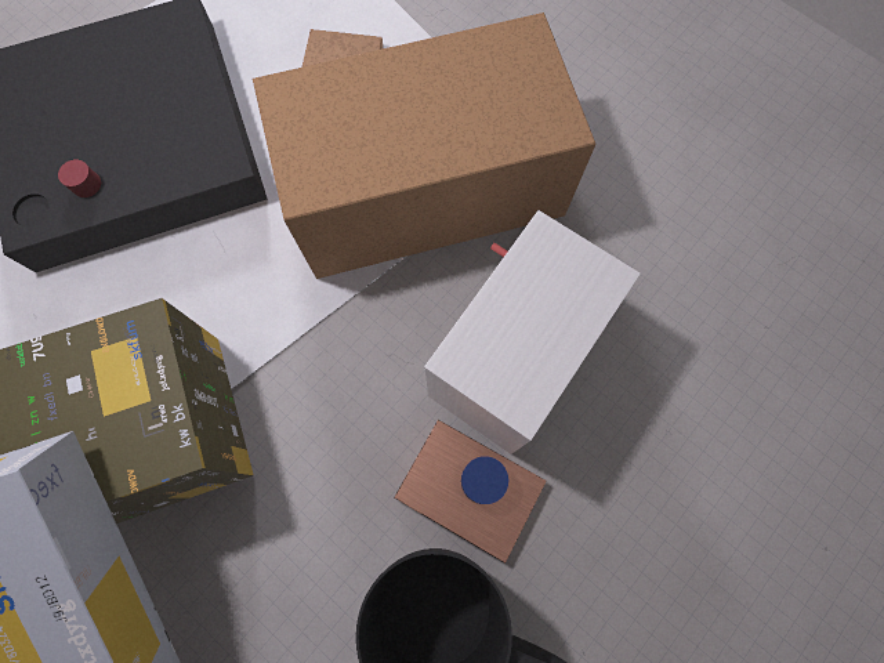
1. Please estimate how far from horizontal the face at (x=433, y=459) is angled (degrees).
0
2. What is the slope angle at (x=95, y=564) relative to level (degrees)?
90
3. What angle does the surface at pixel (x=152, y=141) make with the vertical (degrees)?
90
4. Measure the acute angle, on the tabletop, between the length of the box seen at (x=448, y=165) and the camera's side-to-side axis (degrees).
15
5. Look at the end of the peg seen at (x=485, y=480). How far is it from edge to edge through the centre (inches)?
1.0
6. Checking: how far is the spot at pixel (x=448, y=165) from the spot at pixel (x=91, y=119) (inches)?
9.8
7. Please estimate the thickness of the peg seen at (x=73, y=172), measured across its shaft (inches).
0.7
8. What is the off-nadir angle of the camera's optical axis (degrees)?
16
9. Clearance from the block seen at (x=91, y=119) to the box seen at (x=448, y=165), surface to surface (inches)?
0.8
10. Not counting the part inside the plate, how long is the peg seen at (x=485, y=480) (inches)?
0.7
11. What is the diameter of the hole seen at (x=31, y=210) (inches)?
0.9
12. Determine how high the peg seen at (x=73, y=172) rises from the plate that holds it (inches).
0.6
